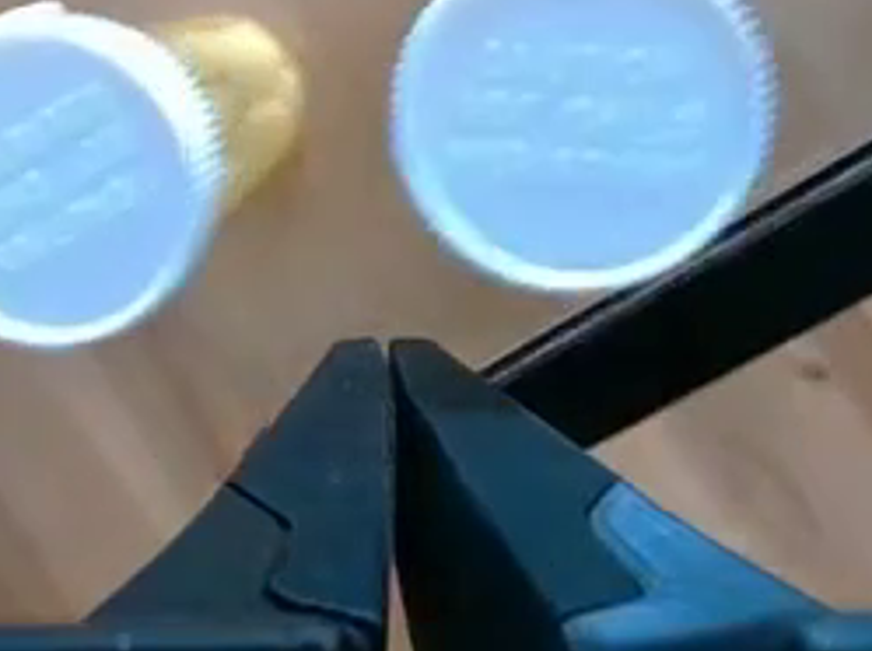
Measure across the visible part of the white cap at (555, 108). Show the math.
Real size ≈ 2.6 cm
Opposite edges: (393, 108), (772, 108)
Size in the image = 772 - 393 = 379 px
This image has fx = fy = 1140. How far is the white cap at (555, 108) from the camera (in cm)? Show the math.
Depth = focal length · real size / size in the image = 1140 · 2.6 / 379 = 7.8 cm
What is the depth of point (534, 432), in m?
0.08
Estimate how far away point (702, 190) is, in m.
0.08
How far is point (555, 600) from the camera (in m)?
0.06
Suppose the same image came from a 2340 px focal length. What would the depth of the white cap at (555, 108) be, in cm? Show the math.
Depth = focal length · real size / size in the image = 2340 · 2.6 / 379 = 16.1 cm
